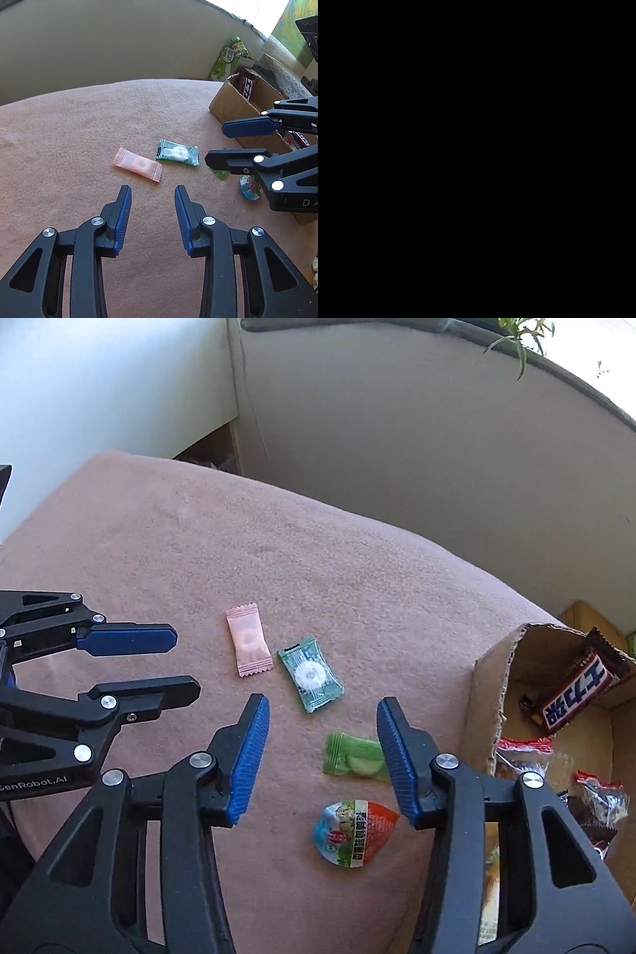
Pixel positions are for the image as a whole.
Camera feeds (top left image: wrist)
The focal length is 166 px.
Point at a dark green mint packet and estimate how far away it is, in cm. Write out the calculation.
Pixel: (178, 153)
Opposite edges: (157, 148), (198, 156)
Size in the image = sqrt((198 - 157)^2 + (156 - 148)^2) = 42 px
Actual size ≈ 4.7 cm
Distance from the camera = focal length * actual size / size in the image = 166 * 4.7 / 42 = 18.6 cm
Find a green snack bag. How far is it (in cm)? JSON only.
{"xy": [230, 58], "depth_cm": 71.1}
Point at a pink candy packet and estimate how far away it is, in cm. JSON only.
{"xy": [138, 164], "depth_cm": 16.0}
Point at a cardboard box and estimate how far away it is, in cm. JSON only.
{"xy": [231, 102], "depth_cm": 20.1}
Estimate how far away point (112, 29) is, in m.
0.449
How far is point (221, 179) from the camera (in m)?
0.176
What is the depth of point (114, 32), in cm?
46.3
